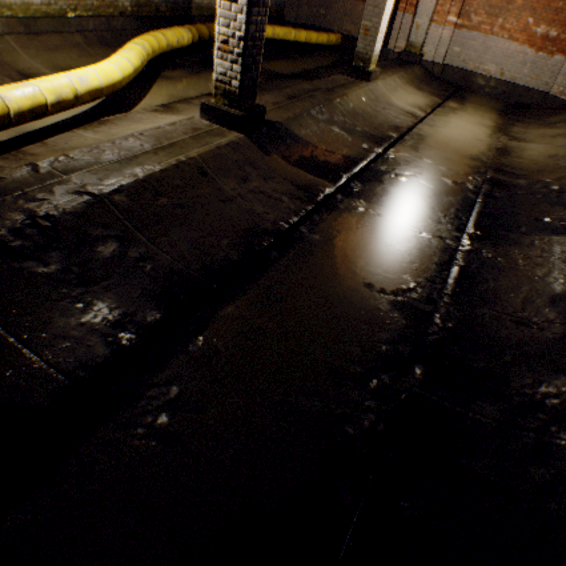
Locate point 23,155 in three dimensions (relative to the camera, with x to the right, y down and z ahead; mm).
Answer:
(-2788, -1412, 4661)

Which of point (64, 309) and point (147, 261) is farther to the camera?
point (147, 261)

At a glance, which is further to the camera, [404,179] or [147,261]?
[404,179]

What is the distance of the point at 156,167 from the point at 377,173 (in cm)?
338

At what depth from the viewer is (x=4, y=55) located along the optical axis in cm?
681

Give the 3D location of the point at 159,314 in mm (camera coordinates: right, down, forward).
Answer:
(-900, 208, 3249)

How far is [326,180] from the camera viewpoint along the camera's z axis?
546 cm

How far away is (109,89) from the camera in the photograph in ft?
19.0

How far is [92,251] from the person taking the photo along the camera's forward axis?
346 cm

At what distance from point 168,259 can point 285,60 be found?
985 cm

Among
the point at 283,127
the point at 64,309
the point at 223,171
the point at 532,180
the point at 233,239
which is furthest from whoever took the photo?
the point at 532,180

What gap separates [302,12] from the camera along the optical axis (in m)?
13.4

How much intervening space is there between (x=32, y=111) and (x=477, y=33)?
12.2 m

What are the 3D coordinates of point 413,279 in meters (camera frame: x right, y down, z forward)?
(1.34, -0.07, 4.30)

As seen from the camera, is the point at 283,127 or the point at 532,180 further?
the point at 532,180

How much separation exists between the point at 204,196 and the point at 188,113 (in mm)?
2671

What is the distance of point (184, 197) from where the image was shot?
4249 mm

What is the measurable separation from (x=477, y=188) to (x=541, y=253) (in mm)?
2185

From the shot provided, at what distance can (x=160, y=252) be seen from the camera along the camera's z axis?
372 centimetres

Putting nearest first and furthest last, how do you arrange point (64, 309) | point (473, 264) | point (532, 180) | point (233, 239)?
point (64, 309) < point (233, 239) < point (473, 264) < point (532, 180)

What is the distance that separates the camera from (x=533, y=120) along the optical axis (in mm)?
10004

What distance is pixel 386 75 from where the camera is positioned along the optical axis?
9.85 m

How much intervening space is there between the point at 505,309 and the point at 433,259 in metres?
1.02
